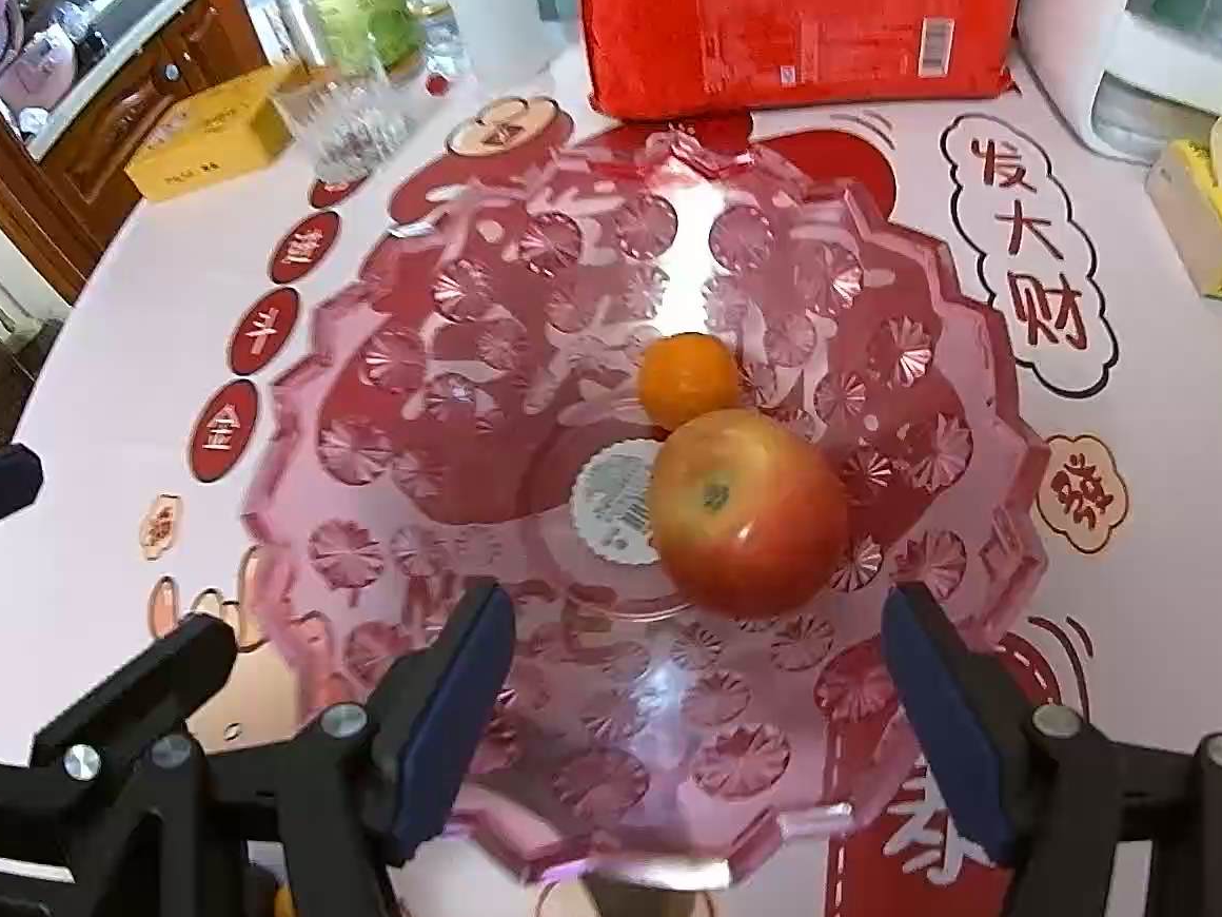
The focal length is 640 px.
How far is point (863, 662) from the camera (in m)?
0.18
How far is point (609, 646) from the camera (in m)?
0.23
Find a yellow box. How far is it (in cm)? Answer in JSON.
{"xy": [218, 134], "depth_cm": 37.6}
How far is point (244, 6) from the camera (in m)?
0.40
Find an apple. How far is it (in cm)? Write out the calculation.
Position in the image: (745, 501)
Edge pixels: (652, 471), (837, 563)
Span in the image = √((837 − 652)² + (563 − 471)²) = 207 px
Actual span ≈ 6.7 cm
Depth = focal length × actual span / span in the image = 640 × 6.7 / 207 = 20.7 cm
